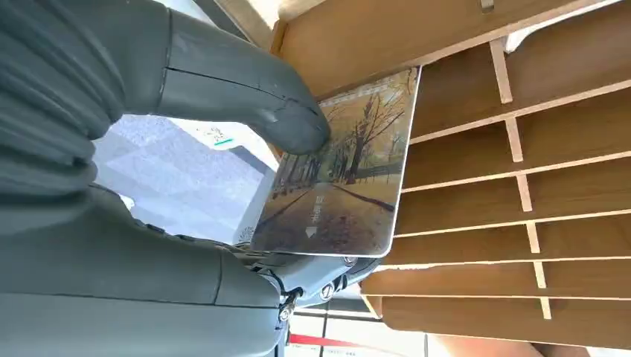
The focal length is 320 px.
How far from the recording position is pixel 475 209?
0.161 metres

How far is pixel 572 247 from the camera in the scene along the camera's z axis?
0.498 feet

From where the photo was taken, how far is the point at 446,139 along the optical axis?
6.47 inches

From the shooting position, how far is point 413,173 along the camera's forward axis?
163 mm

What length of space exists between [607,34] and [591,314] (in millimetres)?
143

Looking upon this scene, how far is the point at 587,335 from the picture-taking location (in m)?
0.170

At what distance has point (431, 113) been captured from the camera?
0.488ft

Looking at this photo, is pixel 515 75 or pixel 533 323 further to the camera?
pixel 533 323

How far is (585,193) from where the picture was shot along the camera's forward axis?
0.140m

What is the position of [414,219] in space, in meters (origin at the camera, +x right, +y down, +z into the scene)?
(0.054, 0.021, 0.176)

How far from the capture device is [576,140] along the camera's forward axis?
131 millimetres

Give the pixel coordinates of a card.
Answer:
(343, 171)

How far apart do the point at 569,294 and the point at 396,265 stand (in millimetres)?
86

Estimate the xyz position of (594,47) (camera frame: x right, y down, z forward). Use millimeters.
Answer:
(108, -52, 123)

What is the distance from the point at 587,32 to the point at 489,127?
5.0 cm

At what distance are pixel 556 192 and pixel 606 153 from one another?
0.029 meters

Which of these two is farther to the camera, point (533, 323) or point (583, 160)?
point (533, 323)

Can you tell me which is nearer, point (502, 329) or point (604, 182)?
point (604, 182)
